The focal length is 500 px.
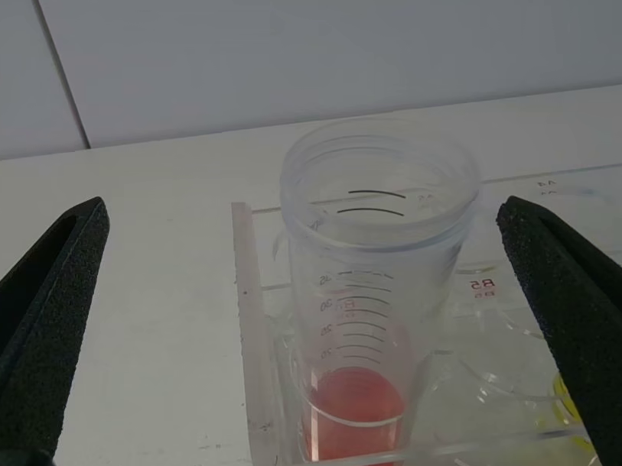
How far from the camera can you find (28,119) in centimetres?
30.4

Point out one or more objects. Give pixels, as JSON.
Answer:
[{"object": "clear rack", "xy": [249, 338]}]

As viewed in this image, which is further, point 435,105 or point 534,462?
point 435,105

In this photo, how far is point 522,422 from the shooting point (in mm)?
179

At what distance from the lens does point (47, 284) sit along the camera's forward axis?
0.258 feet

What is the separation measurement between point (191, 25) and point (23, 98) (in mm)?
117

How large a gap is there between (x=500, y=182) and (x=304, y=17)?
150mm

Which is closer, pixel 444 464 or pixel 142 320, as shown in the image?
pixel 444 464

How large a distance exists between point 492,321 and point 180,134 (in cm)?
22.8

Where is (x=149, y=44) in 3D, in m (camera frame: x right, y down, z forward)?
(-0.098, -0.114, 0.289)

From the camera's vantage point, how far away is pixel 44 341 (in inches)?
2.95

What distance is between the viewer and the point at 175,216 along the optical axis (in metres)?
0.269

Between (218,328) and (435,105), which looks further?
(435,105)

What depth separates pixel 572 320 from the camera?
88 mm

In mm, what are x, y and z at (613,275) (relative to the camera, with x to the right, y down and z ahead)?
(50, 7, 87)

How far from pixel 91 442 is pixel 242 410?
2.24 inches

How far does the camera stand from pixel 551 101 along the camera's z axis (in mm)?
351

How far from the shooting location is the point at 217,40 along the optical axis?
11.64 inches
